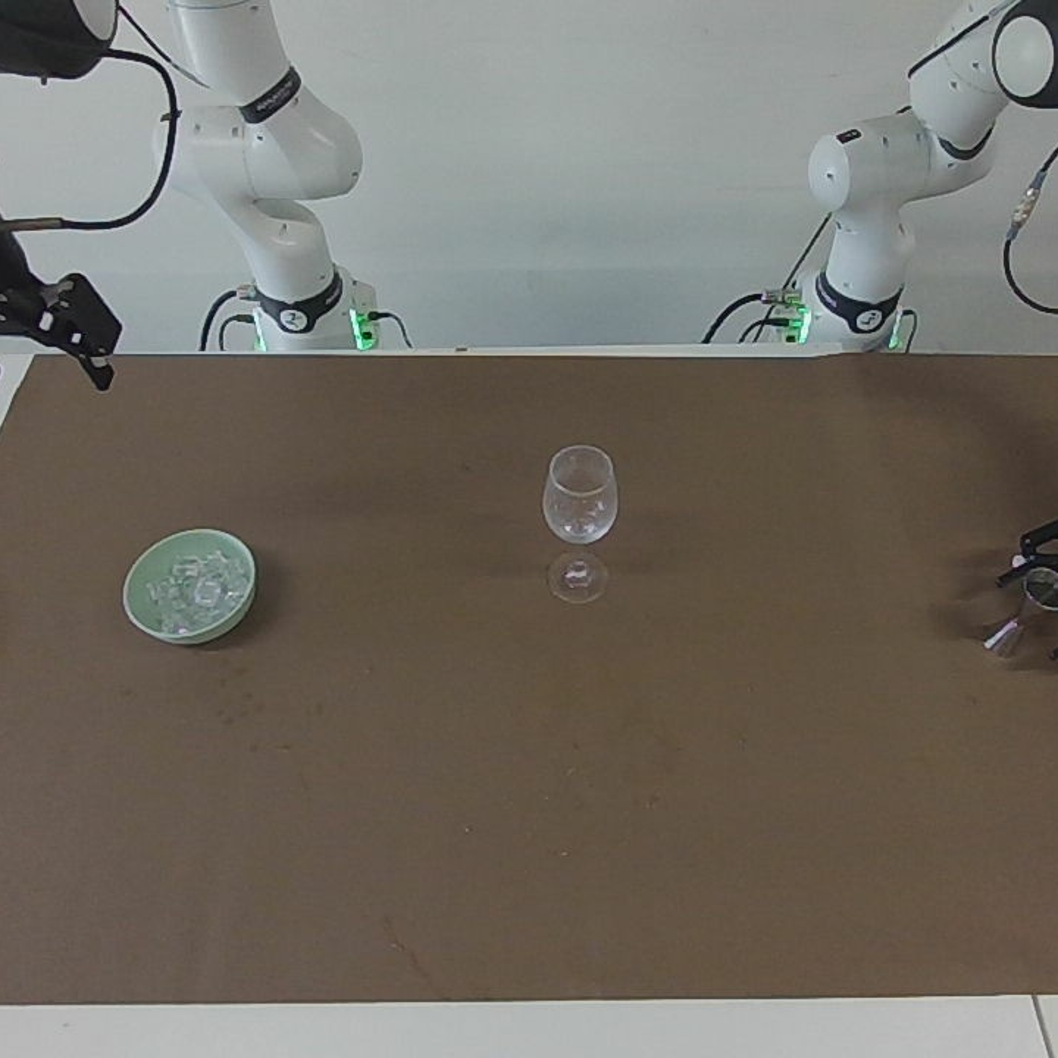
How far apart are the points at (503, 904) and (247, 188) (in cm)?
88.5
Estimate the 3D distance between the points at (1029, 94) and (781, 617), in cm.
56.5
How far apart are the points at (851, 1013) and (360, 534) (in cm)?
70.7
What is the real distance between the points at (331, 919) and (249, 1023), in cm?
10.1
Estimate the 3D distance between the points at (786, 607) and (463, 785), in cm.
40.6
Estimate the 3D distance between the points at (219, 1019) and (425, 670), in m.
0.360
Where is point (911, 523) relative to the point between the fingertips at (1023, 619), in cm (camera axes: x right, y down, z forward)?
-7.5, -10.3, 12.1
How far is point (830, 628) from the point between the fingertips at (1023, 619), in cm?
19.9
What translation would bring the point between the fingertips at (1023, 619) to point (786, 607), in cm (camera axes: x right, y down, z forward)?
-23.9, -0.8, 5.8
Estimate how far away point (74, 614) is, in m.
0.994
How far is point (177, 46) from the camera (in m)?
0.996
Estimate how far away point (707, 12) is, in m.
1.483
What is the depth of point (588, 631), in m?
0.997
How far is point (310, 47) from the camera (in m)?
1.500
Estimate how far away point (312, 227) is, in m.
1.216
